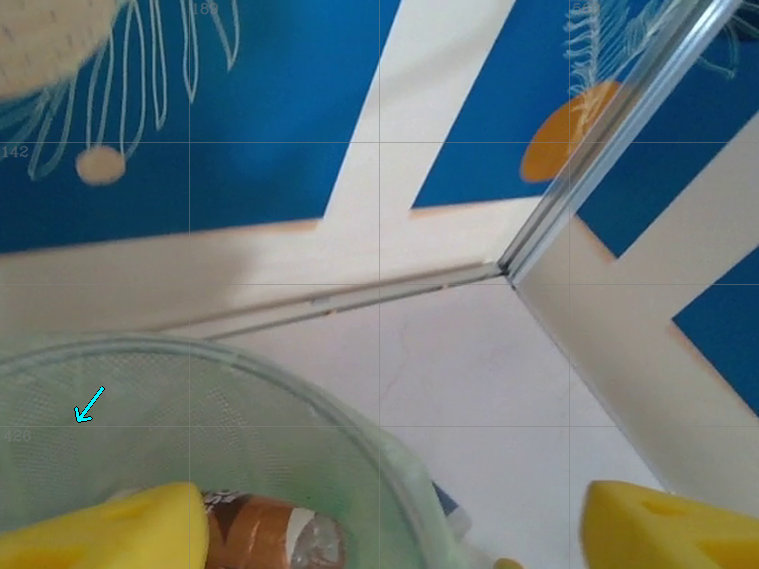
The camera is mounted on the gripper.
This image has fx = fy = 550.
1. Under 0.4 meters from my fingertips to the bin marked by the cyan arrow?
Yes
